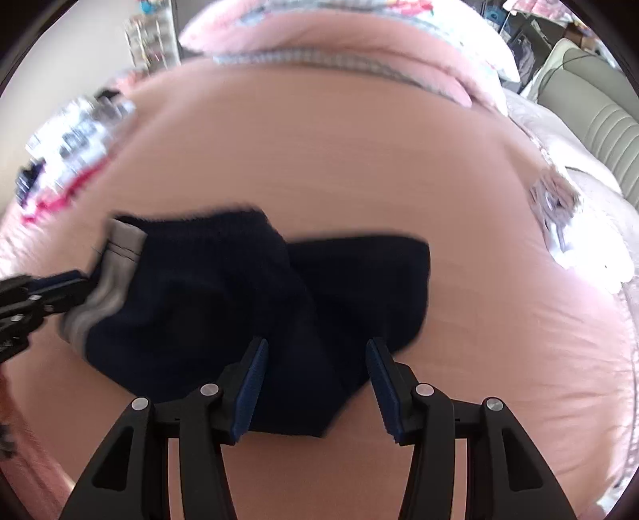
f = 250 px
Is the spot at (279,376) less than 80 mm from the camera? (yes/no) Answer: No
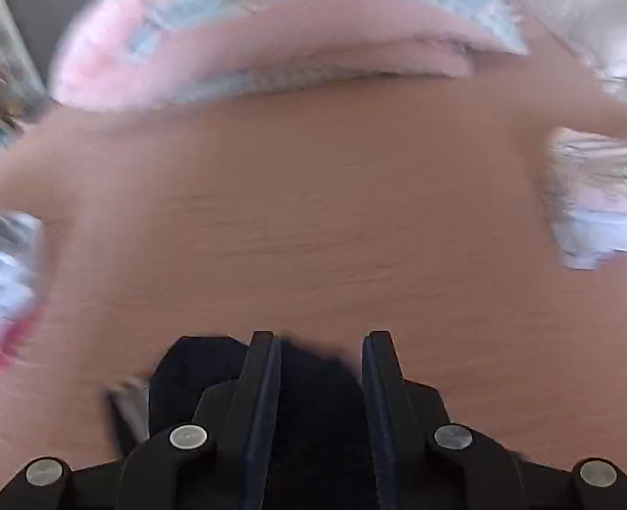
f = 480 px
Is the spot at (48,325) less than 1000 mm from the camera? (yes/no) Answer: Yes
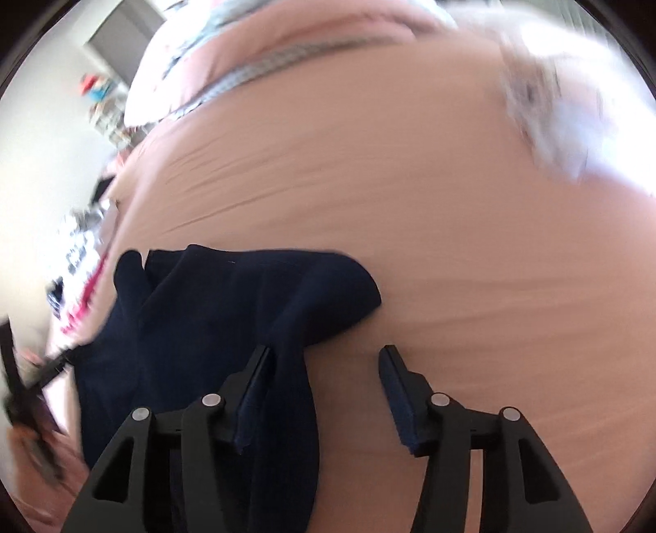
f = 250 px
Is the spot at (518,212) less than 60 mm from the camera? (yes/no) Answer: No
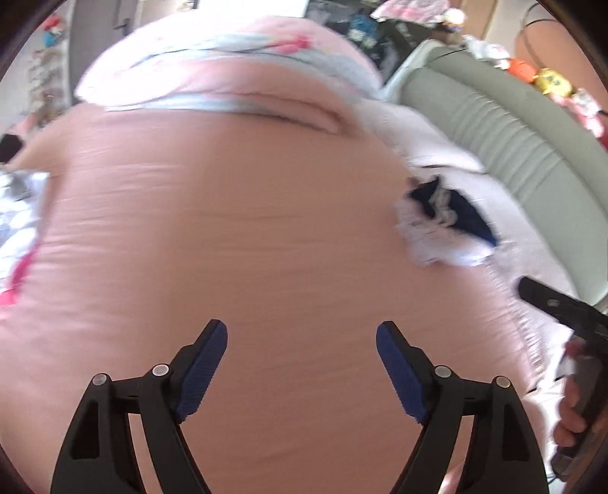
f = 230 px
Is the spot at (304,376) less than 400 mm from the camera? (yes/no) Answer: Yes
